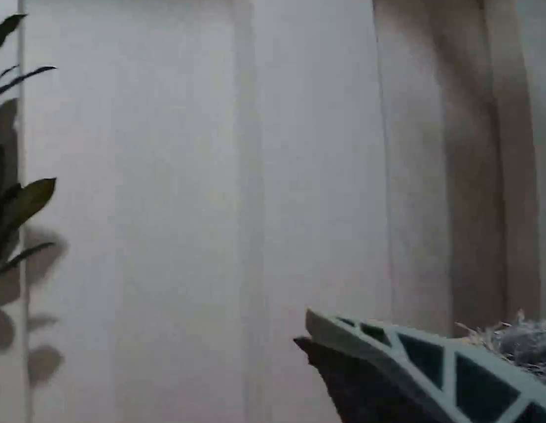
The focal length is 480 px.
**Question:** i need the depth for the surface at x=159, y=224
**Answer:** Roughly 1.69m

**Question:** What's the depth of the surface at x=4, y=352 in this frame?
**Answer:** Roughly 1.30m

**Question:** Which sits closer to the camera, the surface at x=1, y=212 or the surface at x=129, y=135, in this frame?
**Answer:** The surface at x=1, y=212

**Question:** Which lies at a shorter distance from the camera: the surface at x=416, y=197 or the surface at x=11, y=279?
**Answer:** The surface at x=11, y=279

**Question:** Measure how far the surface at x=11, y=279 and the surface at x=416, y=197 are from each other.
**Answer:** Roughly 1.64m

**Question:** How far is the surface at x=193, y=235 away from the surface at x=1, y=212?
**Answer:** Roughly 0.70m

